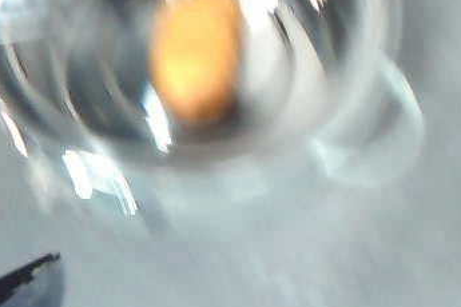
to reach the potato located at (197, 51) do the jaws go right? Write 1 for yes and 0 for no.
0
How much farther forward along the approach axis is the potato located at (197, 51) than the fingertips?
about 10 inches
Measure the gap from the fingertips to the pot located at (301, 103).
about 12 inches
